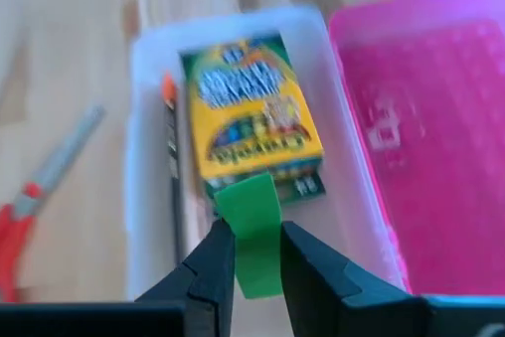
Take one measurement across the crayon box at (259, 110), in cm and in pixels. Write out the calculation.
Actual span ≈ 7.0 cm
Edges: (191, 124), (304, 102)
Span in pixels = √((304 - 191)² + (124 - 102)²) = 115 px
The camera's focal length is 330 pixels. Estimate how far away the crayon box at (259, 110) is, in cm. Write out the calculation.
Depth = focal length · actual span / span in pixels = 330 · 7.0 / 115 = 20.1 cm
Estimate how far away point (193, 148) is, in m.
0.22
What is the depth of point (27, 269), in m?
0.20
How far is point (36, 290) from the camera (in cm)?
19.7
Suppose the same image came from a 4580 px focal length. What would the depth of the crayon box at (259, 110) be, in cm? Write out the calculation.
Depth = focal length · actual span / span in pixels = 4580 · 7.0 / 115 = 278.8 cm
